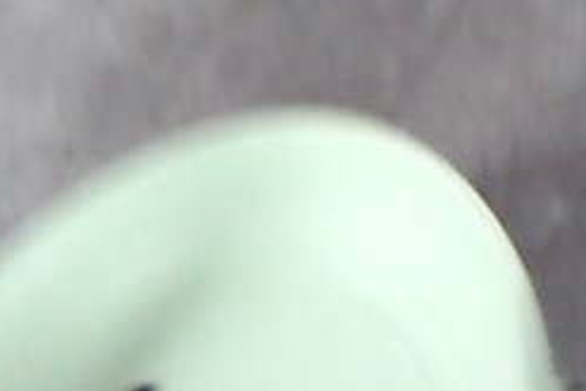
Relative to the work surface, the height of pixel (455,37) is 0 millimeters.
